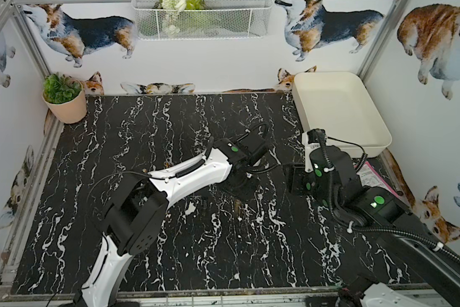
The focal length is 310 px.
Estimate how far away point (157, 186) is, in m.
0.53
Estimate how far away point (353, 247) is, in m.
0.86
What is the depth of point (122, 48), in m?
1.11
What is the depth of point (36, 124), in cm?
117.3
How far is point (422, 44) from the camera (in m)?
0.92
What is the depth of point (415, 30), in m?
0.95
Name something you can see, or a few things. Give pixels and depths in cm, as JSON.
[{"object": "white wire basket", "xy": [243, 11], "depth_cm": 85.5}, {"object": "potted green plant", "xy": [63, 94], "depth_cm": 104.7}]
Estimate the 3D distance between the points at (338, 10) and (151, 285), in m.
1.00
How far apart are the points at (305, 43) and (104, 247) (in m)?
0.94
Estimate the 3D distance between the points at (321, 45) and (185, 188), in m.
0.83
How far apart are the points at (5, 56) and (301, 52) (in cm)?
97.9
